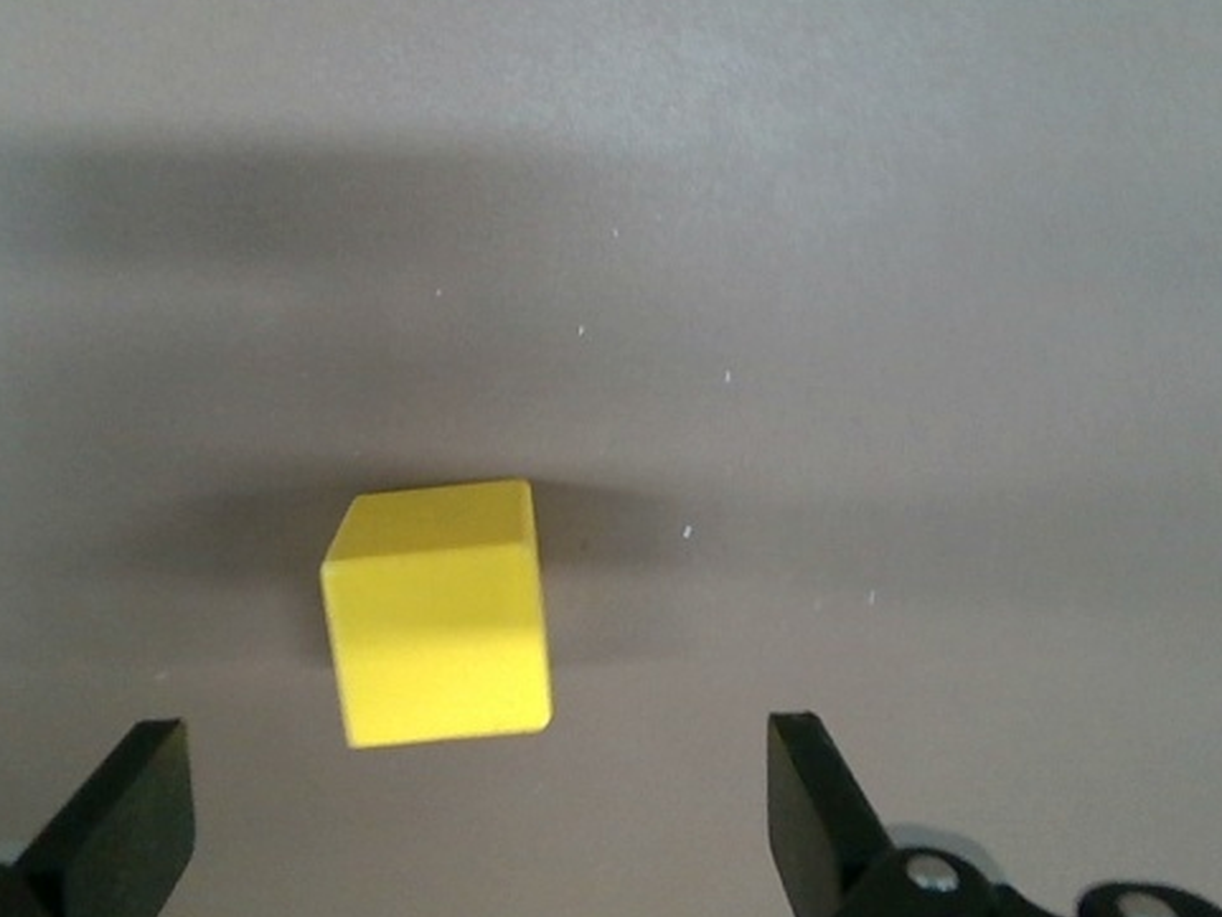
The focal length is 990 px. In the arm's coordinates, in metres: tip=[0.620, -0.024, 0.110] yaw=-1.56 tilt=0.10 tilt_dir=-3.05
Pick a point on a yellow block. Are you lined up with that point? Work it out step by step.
Yellow block: pixel (433, 603)
Spot straight below the gripper: (492, 581)
Offset right in the image ≈ -0.013 m
Offset up in the image ≈ -0.006 m
Image right, in the arm's axes = (cos(yaw), sin(yaw)) = (cos(-1.56), sin(-1.56)) = (0.011, -1.000)
Image up, in the arm's axes = (-sin(yaw), cos(yaw)) = (1.000, 0.011)
Move = offset right × image right + offset up × image up = -0.013 × (0.011, -1.000) + (-0.006) × (1.000, 0.011) = (-0.006, 0.013) m
New position = tip + move = (0.620, -0.024) + (-0.006, 0.013) = (0.614, -0.011) m
Distance to move = √((-0.006)² + 0.013²) = 0.014 m
Lined up (within 0.02 m)? 0.014 < 0.02, so yes
